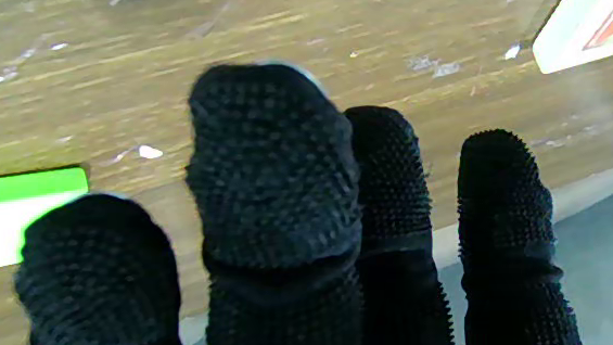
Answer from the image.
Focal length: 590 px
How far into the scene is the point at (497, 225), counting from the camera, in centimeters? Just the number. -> 11.4
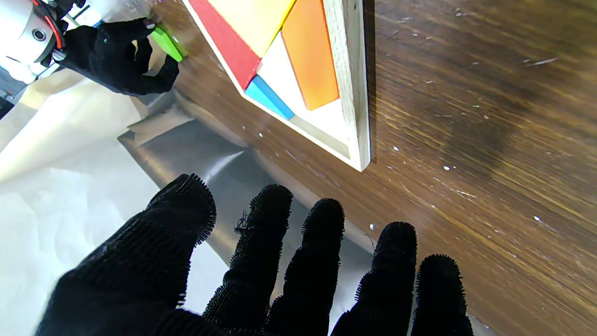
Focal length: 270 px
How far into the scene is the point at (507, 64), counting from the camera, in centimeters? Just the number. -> 9.2
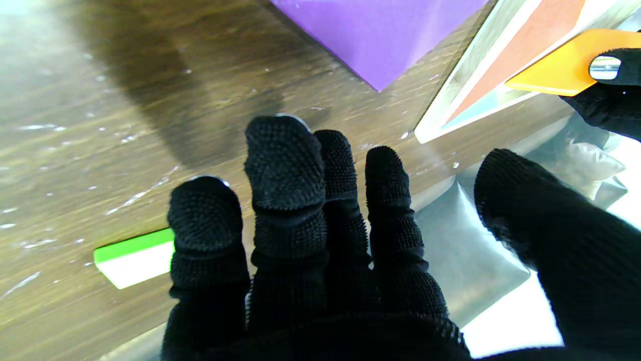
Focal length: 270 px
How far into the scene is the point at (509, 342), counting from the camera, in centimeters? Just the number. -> 42.8
